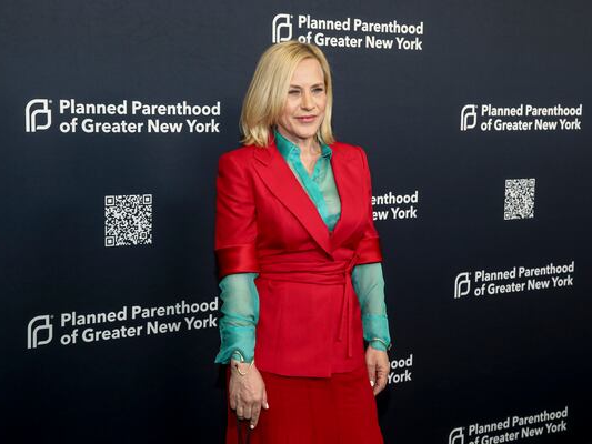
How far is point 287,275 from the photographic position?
7.47 feet

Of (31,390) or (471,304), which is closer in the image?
(31,390)

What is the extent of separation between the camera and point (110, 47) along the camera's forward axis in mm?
2671

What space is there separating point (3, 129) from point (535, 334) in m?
2.35

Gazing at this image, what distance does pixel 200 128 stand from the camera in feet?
9.37

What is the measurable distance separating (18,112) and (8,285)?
1.68 feet

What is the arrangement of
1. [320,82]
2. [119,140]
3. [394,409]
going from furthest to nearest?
[394,409]
[119,140]
[320,82]

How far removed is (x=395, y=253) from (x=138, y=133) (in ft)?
3.66

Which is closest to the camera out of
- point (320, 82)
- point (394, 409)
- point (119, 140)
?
point (320, 82)

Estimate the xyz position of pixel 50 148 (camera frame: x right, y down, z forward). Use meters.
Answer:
(-0.73, -0.22, 2.61)

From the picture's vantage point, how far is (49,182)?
263 cm

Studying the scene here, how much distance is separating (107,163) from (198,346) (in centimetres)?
70

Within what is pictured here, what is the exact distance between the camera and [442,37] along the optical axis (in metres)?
3.33

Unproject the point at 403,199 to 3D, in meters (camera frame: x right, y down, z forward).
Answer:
(0.41, -0.09, 3.31)

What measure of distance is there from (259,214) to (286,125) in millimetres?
250

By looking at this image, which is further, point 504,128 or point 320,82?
point 504,128

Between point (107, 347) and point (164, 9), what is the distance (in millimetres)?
1083

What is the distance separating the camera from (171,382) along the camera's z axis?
2.94 m

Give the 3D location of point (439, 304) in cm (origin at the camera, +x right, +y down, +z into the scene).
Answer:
(57, 33, 347)

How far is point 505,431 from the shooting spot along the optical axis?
3.74m

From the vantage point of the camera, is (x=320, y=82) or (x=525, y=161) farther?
(x=525, y=161)

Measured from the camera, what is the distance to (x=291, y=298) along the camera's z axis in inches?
89.2

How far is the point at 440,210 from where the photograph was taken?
11.2ft
